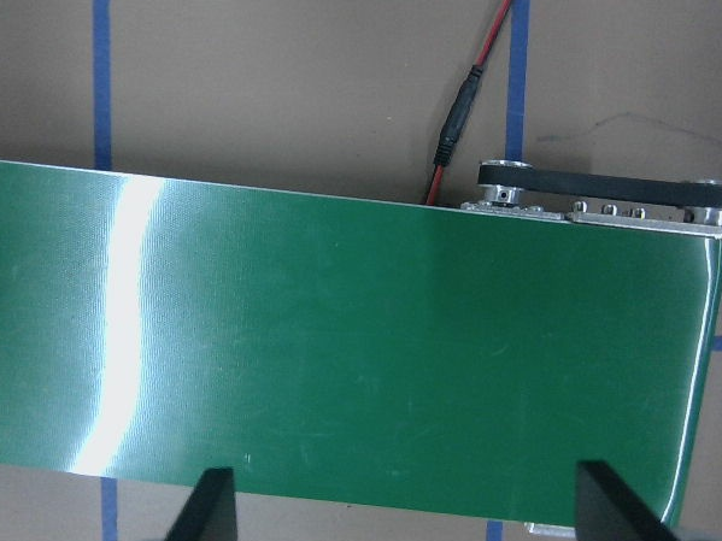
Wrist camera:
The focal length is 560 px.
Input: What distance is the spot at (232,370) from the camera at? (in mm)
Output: Around 275 millimeters.
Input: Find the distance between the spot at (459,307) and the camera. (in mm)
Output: Its depth is about 270 millimeters.
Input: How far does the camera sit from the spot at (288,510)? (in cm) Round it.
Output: Close to 36 centimeters.
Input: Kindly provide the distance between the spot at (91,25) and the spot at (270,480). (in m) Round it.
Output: I'd say 0.28 meters.
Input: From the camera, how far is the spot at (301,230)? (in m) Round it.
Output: It's 0.27 meters away.
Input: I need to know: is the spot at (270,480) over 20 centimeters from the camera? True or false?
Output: True
